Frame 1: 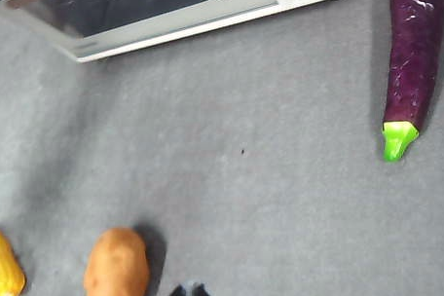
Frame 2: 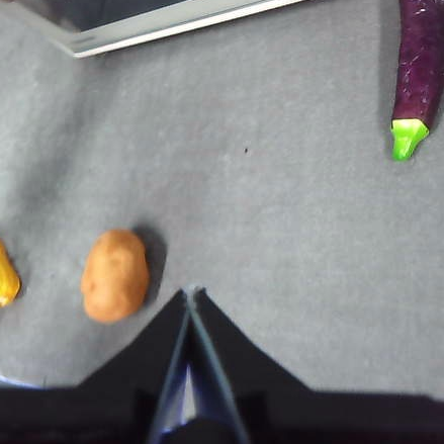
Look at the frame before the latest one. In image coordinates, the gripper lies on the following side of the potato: right.
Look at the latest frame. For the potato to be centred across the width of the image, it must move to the right.
